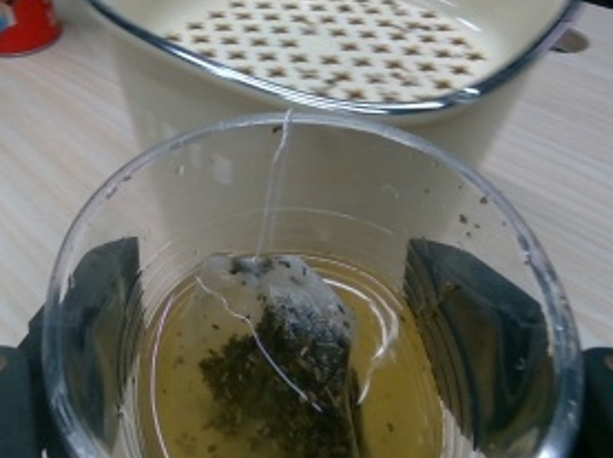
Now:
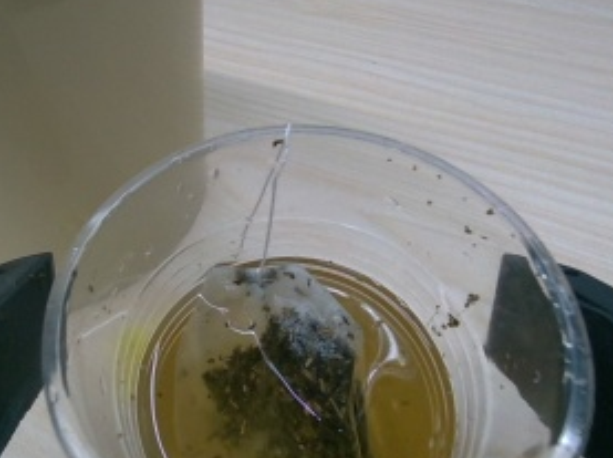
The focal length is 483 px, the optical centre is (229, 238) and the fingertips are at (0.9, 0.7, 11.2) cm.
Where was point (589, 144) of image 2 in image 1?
out of view
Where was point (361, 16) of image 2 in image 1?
[574, 111]
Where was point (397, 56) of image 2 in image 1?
[610, 160]
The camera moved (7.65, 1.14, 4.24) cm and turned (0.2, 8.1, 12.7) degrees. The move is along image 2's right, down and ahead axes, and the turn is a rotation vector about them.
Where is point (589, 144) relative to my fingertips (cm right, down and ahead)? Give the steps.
Same point in image 1: out of view, so can't triangulate
Depth ~ 22.4 cm
Right of the camera ~ 16.9 cm
Down from the camera ~ -4.4 cm
From the fingertips = (right, down, depth) - fingertips = (16.9, -4.4, 22.4) - (0.9, 0.7, 11.2) = (16.0, -5.1, 11.2) cm
Between the fingers? no
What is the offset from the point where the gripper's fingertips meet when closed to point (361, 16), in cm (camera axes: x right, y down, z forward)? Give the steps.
Same point in image 1: (574, 111)
Lens distortion: small
Without the rotation = (574, 111) rotated by (-0.2, -8.1, -12.7) degrees = (448, 63)
Shift in x = 448 - 361 = 87 px
Pixels from centre = 448 - 229 = 219 px
Depth = (focal length * move right - pixels from centre * move ahead) / shift = (483 * 7.65 - 219 * 4.24) / 87 = (3694.95 - 928.56) / 87 = 2766.39 / 87 = 31.8 cm
Right of the camera ~ 8.8 cm
Down from the camera ~ -14.7 cm
From the fingertips = (right, down, depth) - fingertips = (8.8, -14.7, 31.8) - (0.9, 0.7, 11.2) = (7.9, -15.4, 20.6) cm
Between the fingers? no
